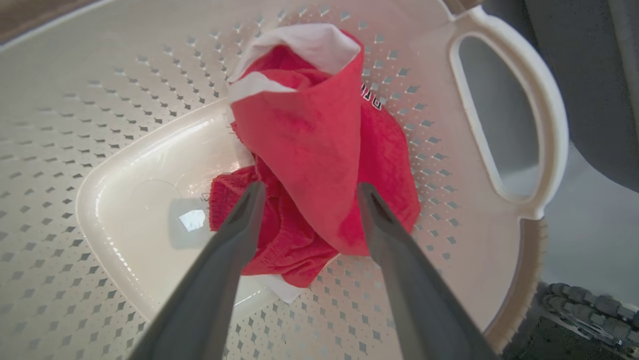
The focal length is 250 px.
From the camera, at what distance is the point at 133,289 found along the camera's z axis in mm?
210

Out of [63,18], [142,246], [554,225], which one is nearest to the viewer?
[63,18]

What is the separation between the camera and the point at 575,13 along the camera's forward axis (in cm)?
21.6

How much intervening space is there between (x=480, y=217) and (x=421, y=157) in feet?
0.174

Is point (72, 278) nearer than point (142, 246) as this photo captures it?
Yes

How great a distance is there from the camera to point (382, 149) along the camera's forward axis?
0.164 metres

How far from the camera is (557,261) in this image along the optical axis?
35.1cm

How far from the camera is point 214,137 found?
229 millimetres

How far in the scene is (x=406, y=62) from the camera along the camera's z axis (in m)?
0.144

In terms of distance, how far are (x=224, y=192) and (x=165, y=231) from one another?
0.262 ft

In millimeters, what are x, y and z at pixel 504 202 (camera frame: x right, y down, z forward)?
(105, 17, 136)

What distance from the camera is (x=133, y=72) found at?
140 millimetres

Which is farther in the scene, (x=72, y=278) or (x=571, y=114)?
(x=571, y=114)

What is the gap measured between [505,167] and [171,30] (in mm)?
396

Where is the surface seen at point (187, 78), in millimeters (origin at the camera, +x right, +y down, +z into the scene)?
(-97, -69, 176)

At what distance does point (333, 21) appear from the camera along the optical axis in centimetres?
14.8

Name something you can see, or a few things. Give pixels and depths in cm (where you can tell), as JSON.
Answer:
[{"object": "basket", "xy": [100, 100], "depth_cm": 14.5}, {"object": "clothing", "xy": [309, 130]}]

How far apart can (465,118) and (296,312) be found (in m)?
0.187
